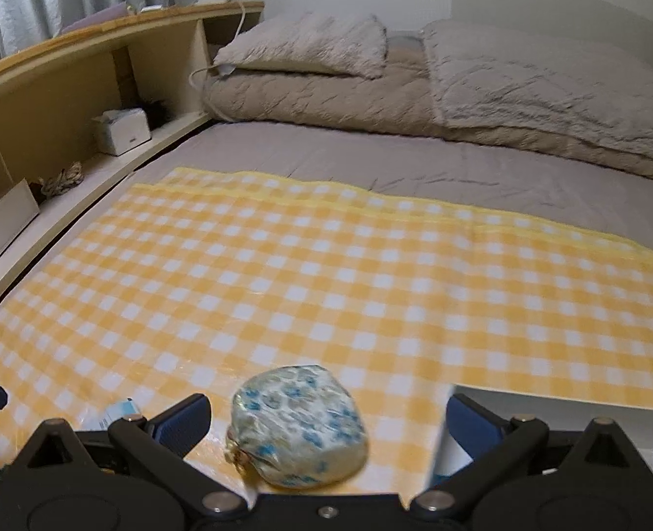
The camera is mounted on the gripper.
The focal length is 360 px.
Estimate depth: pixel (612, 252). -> 36.6cm or so.
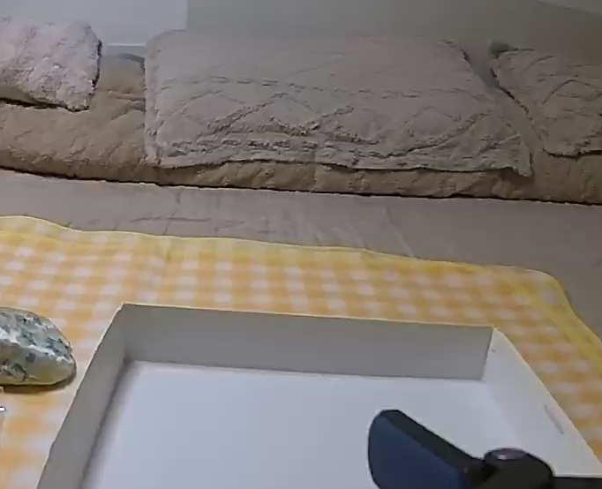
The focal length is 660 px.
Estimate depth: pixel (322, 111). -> 116.3cm or so.
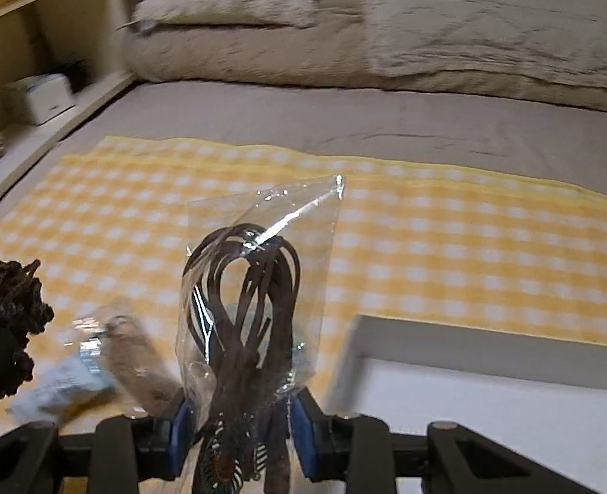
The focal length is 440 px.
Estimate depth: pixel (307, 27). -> 83.4cm or so.
